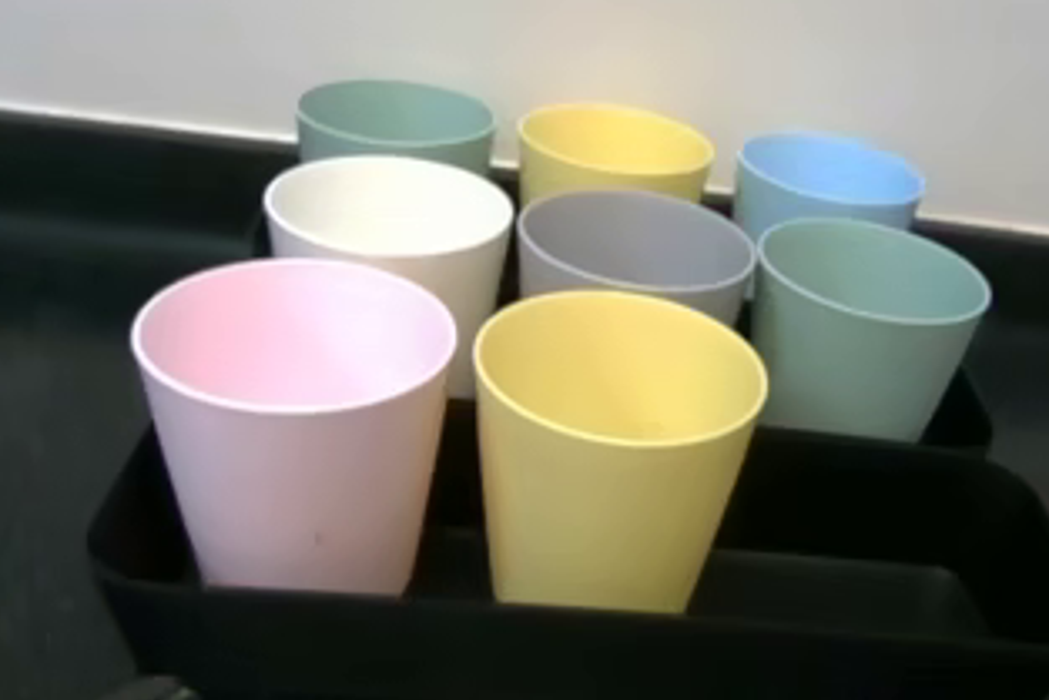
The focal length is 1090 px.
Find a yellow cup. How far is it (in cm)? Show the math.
Location: (618, 380)
Edge pixels: (620, 293), (620, 607)
Size in pixels = 607 - 293 = 314 px
Physical size ≈ 8.5 cm
Distance from the camera = focal length × physical size / size in pixels = 1090 × 8.5 / 314 = 29.5 cm
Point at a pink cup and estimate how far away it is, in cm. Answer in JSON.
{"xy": [293, 350], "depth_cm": 29.3}
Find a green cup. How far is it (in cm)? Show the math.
Location: (410, 102)
Edge pixels: (296, 115), (493, 131)
Size in pixels = √((493 - 296)² + (131 - 115)²) = 198 px
Physical size ≈ 7.4 cm
Distance from the camera = focal length × physical size / size in pixels = 1090 × 7.4 / 198 = 40.7 cm
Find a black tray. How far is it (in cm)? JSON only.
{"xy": [933, 564], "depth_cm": 35.7}
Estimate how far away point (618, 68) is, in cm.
46.0
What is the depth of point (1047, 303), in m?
0.516
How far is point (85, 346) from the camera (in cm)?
40.1
